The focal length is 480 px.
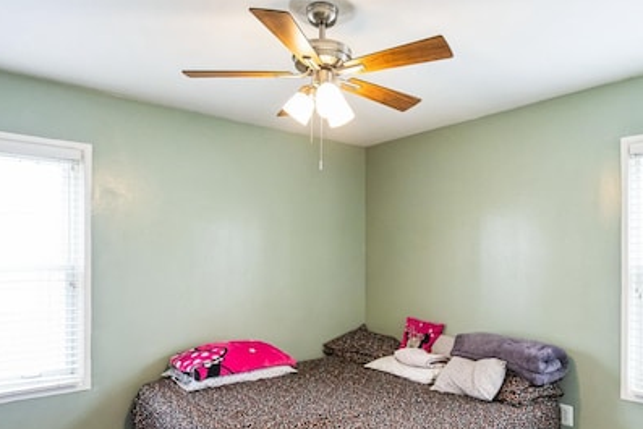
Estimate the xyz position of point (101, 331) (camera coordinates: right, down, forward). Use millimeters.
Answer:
(-1390, 761, 3155)

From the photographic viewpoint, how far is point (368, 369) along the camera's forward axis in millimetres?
3570

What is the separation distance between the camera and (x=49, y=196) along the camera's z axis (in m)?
3.09

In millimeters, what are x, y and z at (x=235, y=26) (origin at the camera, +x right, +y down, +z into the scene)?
(-373, -835, 2323)

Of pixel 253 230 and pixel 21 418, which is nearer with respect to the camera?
pixel 21 418

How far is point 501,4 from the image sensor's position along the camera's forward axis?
2.02 m

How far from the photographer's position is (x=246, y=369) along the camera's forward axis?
329 cm

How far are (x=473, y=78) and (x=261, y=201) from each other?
189 cm

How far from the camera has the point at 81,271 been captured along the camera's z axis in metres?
3.11

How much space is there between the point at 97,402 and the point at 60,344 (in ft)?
1.45

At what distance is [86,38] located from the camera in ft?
8.28

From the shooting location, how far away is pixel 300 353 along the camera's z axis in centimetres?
402

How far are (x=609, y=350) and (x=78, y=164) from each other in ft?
11.3

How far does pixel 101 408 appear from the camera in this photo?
311cm

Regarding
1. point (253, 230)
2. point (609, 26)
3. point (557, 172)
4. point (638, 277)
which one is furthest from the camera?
point (253, 230)

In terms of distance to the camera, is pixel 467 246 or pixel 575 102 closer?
pixel 575 102

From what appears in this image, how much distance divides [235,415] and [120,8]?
1996 mm

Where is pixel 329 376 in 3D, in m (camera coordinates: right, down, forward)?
(0.07, 1.20, 3.41)

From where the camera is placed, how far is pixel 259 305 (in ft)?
12.6

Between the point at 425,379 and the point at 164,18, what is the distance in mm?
2563

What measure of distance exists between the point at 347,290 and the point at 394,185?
105 cm

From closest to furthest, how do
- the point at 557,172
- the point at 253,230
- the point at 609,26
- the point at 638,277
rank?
the point at 609,26, the point at 638,277, the point at 557,172, the point at 253,230

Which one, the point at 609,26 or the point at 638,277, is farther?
the point at 638,277
